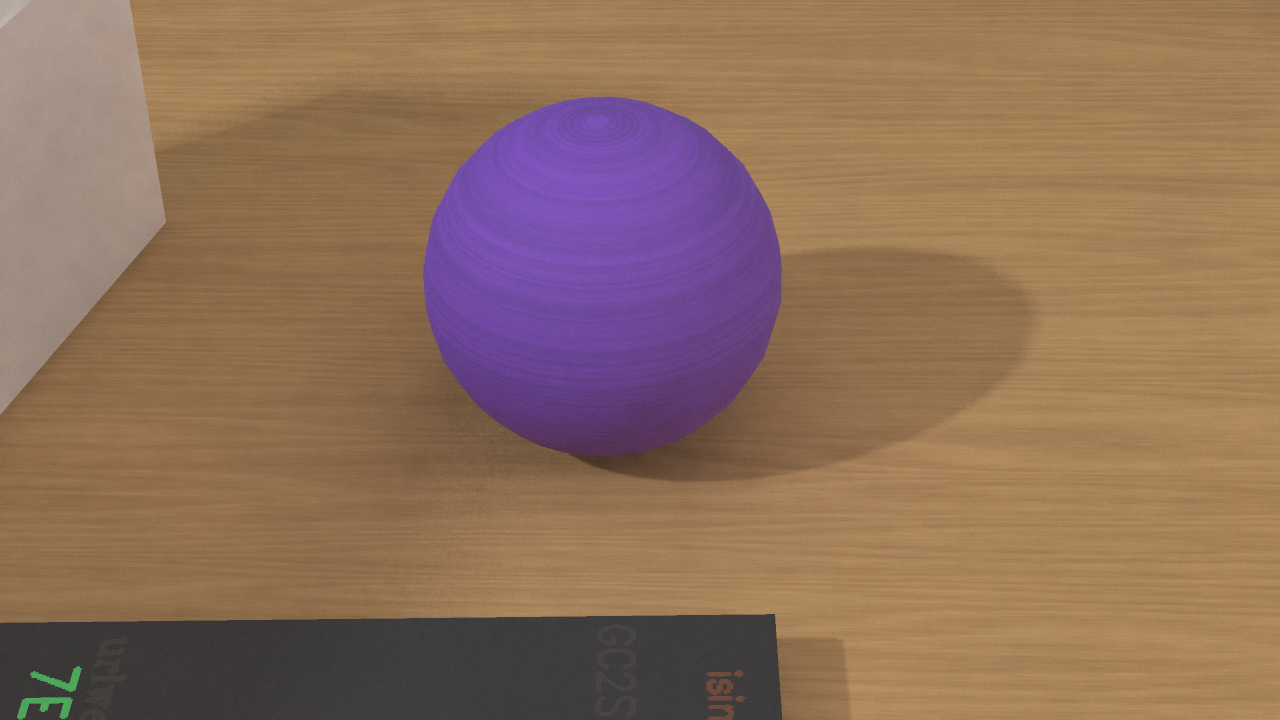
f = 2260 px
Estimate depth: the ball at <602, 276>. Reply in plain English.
The ball at <602, 276> appears at a camera distance of 15.3 in.
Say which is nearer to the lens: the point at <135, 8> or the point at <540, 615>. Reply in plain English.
The nearer to the camera, of the point at <135, 8> and the point at <540, 615>, is the point at <540, 615>.
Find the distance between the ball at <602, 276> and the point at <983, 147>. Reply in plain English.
The point at <983, 147> lies at a distance from the ball at <602, 276> of about 6.4 in.
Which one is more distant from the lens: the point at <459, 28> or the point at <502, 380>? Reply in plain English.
In this photo, of the point at <459, 28> and the point at <502, 380>, the more distant one is the point at <459, 28>.
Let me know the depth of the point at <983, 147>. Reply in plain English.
The image puts the point at <983, 147> at a depth of 20.6 in.
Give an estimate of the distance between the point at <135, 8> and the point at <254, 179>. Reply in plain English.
From the point at <135, 8> to the point at <254, 179> it is 3.8 in.
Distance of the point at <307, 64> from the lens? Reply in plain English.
Measured from the camera, the point at <307, 64> is 22.1 in away.
